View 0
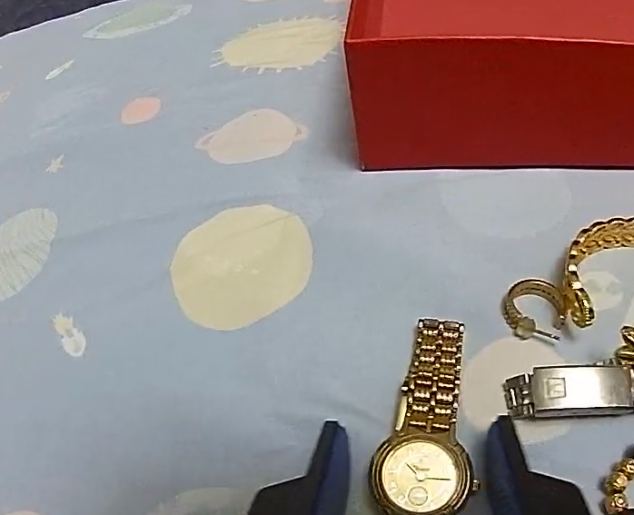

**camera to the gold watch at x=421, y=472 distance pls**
0.11 m

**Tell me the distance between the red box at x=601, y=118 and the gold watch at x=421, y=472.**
0.12 m

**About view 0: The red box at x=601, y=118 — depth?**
0.16 m

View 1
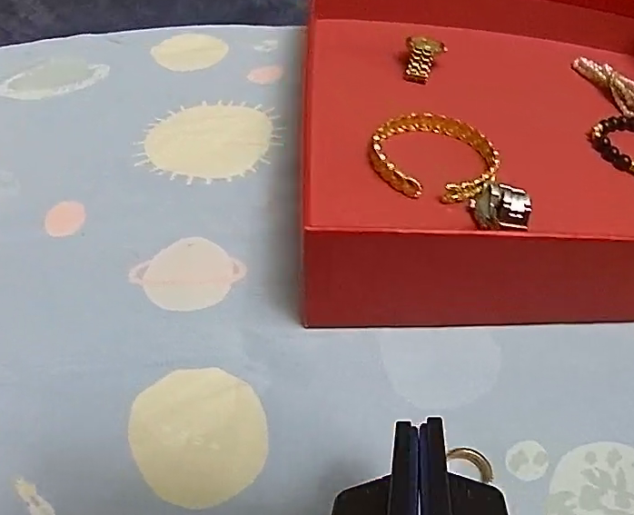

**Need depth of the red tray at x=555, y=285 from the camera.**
0.18 m

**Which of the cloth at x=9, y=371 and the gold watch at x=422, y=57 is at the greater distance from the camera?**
The gold watch

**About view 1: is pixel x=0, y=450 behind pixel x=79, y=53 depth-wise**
No

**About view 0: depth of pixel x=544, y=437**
0.12 m

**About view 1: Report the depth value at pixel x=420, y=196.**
0.24 m

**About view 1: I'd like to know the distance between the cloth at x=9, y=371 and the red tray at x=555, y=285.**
0.20 m

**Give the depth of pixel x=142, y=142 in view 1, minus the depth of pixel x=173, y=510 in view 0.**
0.14 m

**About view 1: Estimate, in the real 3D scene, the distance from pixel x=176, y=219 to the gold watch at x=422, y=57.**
0.16 m

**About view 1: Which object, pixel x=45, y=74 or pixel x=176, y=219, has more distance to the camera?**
Pixel x=45, y=74

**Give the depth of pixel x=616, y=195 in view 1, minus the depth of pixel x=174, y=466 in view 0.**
0.12 m

